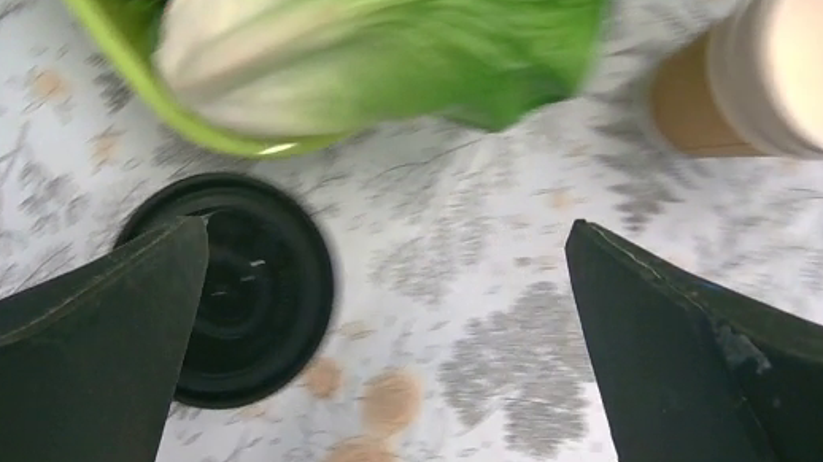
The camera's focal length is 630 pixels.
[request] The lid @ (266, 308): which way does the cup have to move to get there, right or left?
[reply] Left
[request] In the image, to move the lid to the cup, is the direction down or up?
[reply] Up
